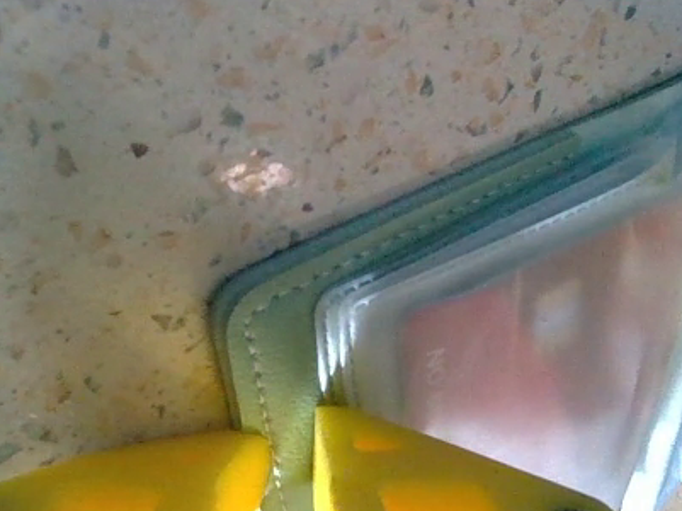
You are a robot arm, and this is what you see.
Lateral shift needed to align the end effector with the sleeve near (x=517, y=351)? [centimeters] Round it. 4 centimeters to the right
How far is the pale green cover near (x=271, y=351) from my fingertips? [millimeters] Approximately 21 millimeters
